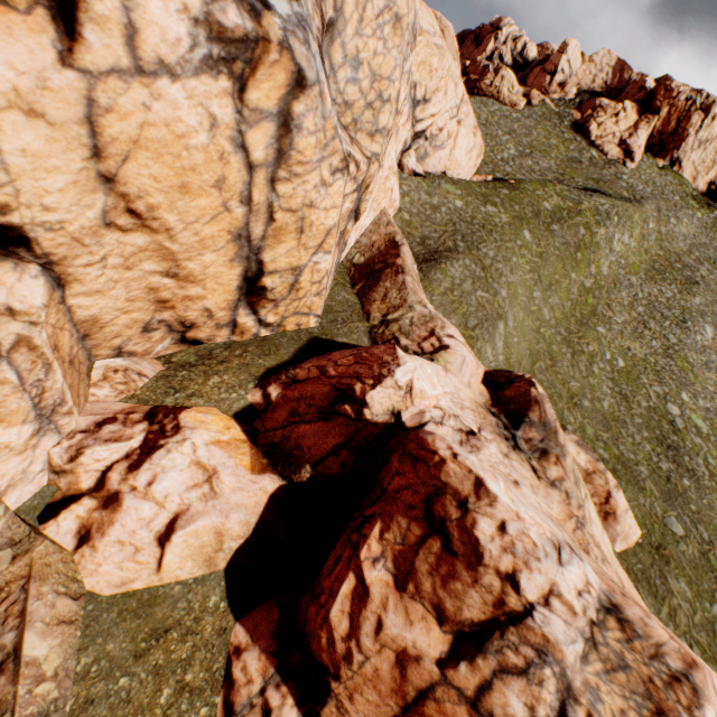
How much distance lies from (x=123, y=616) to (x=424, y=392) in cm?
1224

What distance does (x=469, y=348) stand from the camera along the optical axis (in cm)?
2267

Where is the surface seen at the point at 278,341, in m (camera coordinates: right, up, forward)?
(-4.01, 0.87, 17.97)

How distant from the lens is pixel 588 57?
6694 cm

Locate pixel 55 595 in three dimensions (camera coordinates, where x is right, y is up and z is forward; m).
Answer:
(-7.62, -5.96, 9.02)

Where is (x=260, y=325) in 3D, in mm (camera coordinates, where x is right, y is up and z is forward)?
(-4674, 1576, 17094)

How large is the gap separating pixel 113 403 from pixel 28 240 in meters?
6.22

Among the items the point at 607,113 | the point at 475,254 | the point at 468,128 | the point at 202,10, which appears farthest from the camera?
the point at 607,113

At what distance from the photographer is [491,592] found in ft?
31.8

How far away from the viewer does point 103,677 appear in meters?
8.85

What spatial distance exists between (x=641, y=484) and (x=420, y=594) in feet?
74.5

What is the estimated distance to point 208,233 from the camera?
37.9ft

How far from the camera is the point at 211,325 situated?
49.9 ft

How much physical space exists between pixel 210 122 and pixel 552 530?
629 inches

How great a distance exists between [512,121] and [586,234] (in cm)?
3112

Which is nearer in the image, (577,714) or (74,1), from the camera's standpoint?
(74,1)

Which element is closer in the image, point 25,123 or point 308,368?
point 25,123

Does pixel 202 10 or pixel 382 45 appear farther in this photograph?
pixel 382 45

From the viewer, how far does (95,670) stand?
29.1 ft

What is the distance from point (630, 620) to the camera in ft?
34.4

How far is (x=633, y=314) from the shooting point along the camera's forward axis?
3812 centimetres

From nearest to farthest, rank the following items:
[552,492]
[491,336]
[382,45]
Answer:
[382,45]
[552,492]
[491,336]

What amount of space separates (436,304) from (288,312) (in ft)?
34.3
